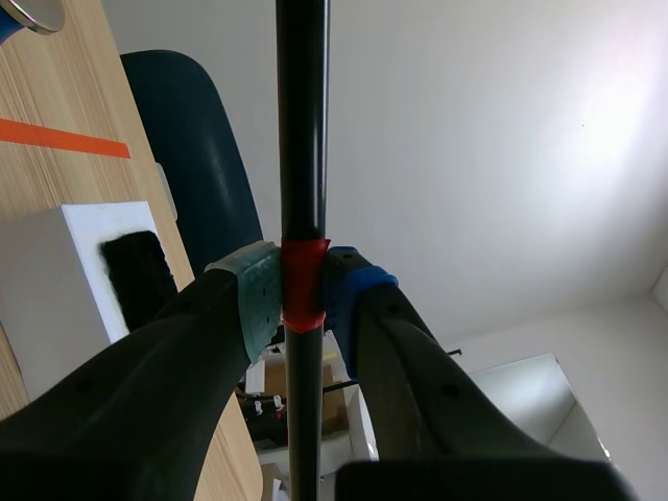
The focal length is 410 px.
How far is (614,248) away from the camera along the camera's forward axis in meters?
2.130

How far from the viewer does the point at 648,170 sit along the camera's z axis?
1.758 m

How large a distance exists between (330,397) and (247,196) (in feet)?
6.429

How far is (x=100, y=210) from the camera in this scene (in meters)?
0.313

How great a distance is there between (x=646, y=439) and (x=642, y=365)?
412mm

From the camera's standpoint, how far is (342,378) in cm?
247.3

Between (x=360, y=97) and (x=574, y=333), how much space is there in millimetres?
2090

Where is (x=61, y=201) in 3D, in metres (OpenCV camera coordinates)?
(-0.264, -0.044, 0.381)

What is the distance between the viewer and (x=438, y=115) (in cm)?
139.1

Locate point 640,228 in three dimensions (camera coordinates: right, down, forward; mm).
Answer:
(1517, -102, 2040)

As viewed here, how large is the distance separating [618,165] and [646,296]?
130.5 cm

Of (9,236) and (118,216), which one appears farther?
(118,216)

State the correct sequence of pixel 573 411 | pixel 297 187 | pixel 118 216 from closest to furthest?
1. pixel 297 187
2. pixel 118 216
3. pixel 573 411

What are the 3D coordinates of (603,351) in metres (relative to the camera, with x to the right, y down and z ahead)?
(1.574, 0.617, 2.414)

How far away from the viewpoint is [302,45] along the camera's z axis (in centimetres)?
10.3

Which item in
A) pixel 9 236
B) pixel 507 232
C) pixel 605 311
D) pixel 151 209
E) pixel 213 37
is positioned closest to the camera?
pixel 9 236

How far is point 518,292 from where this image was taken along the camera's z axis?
2272 mm

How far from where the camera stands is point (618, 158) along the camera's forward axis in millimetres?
1672

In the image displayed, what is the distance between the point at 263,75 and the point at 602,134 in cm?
130.3

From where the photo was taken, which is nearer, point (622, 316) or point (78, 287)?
point (78, 287)

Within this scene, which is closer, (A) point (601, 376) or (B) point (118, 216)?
(B) point (118, 216)

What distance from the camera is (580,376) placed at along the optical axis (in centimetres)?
235.6

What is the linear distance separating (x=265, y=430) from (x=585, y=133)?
2.060m
